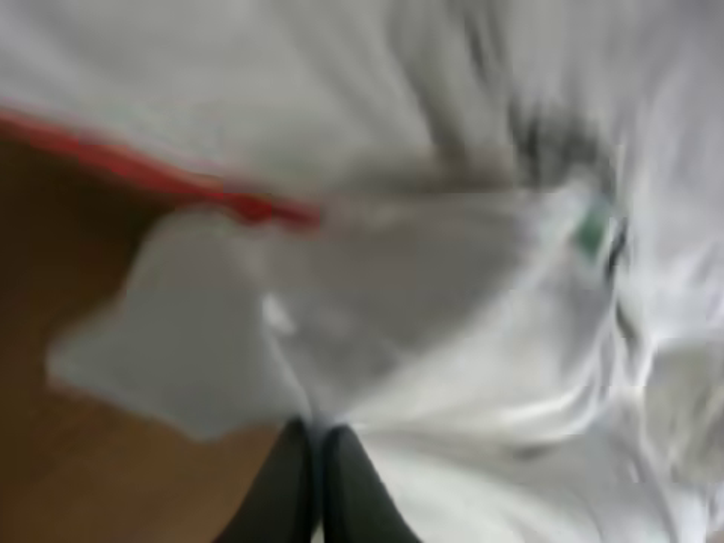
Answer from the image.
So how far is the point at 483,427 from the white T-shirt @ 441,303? 89 millimeters.
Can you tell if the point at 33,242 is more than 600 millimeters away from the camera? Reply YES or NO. NO.
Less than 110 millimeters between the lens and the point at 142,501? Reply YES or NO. NO.
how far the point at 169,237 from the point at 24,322 100 millimeters.
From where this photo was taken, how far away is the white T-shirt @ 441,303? 263 millimeters.
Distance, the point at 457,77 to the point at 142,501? 296 millimeters.
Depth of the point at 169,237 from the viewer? 263 millimeters.
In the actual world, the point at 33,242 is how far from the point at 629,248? 342 millimeters.
